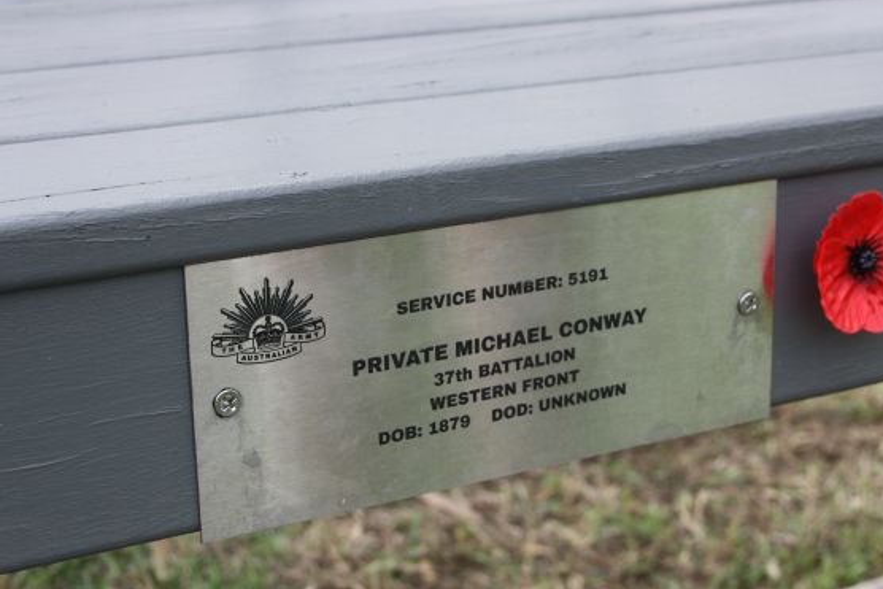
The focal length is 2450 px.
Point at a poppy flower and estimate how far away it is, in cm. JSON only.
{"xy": [875, 264], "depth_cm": 65.2}
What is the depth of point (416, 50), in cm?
71.2
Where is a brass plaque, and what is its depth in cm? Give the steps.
Position in the image: (472, 353)
Edges: (196, 415), (763, 291)
Apparent size = sqrt((763 - 196)^2 + (415 - 291)^2) = 580 px
Physical size: about 14.4 cm
Distance from the camera = focal length * physical size / apparent size = 2450 * 14.4 / 580 = 60.8 cm
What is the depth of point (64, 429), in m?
0.560
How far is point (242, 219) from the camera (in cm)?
56.3
